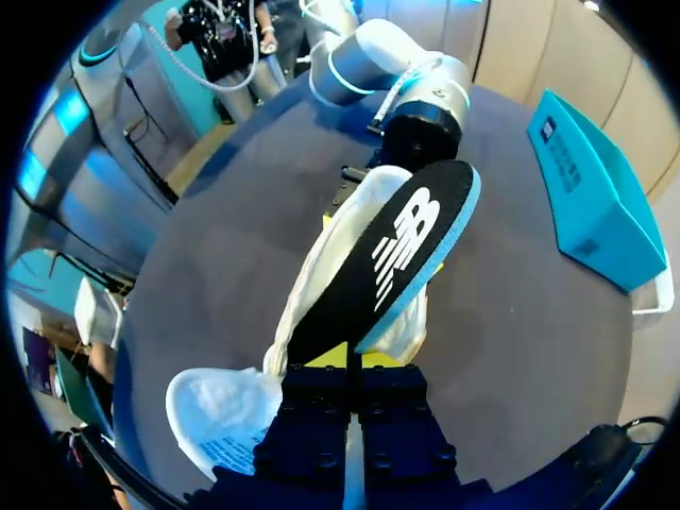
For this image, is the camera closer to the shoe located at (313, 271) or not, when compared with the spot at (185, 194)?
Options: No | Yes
Yes
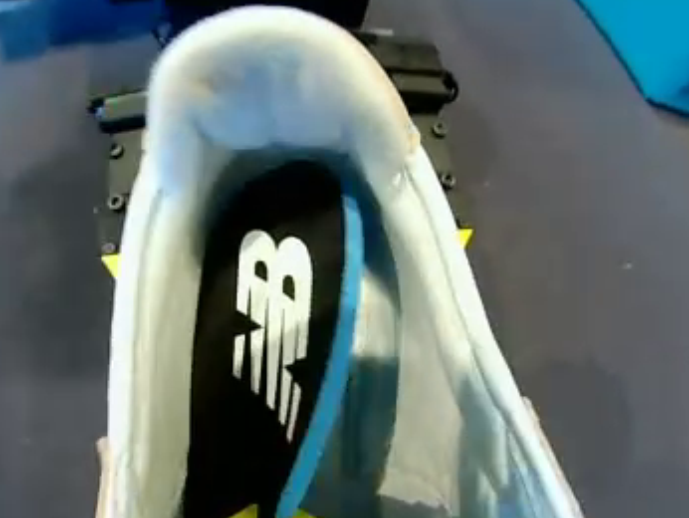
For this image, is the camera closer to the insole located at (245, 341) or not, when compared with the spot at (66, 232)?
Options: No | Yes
Yes
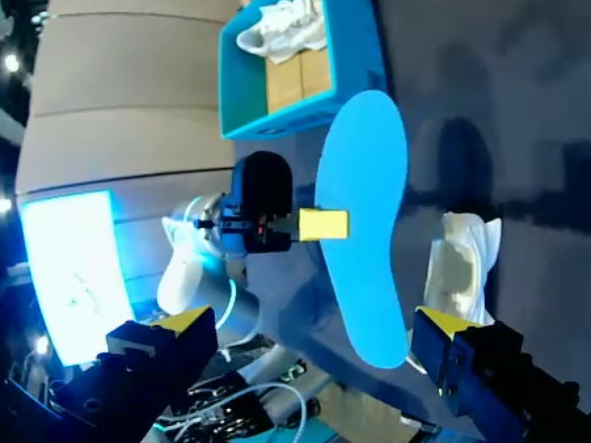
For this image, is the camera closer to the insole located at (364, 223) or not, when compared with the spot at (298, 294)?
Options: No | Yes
Yes
